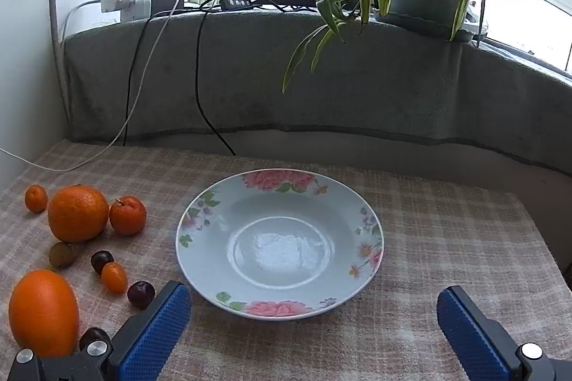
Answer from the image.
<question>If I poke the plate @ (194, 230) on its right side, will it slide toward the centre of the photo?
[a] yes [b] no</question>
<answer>b</answer>
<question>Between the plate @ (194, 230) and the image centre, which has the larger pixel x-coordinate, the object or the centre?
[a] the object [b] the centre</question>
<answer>b</answer>
